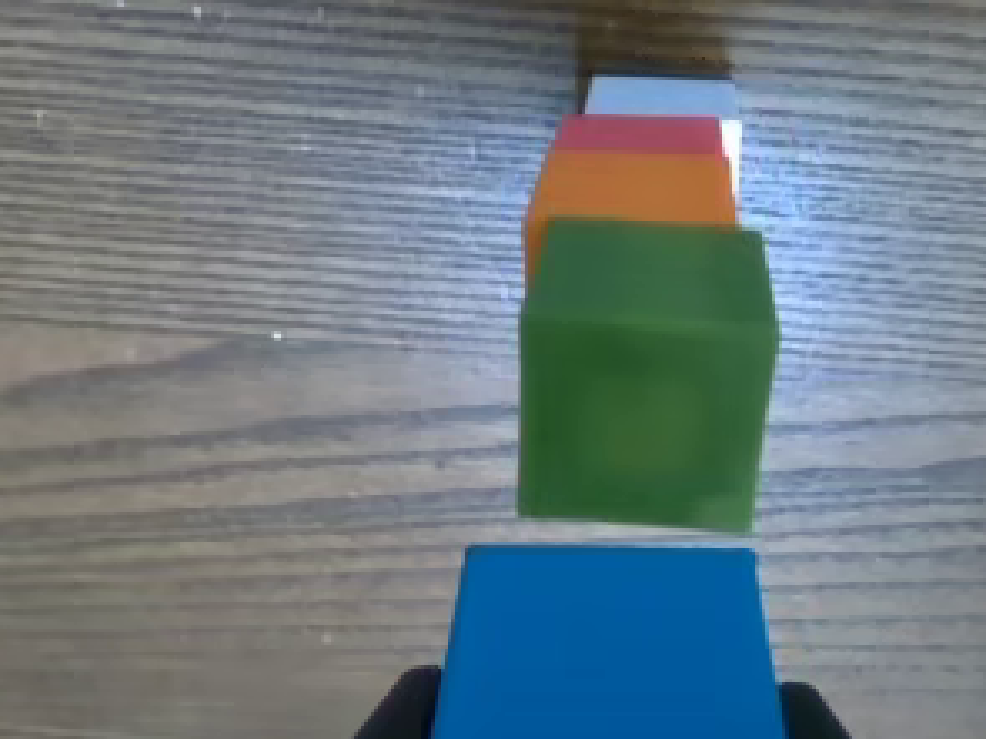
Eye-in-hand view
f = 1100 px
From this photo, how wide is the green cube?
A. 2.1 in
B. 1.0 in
B
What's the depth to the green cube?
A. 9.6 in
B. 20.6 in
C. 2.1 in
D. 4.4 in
D
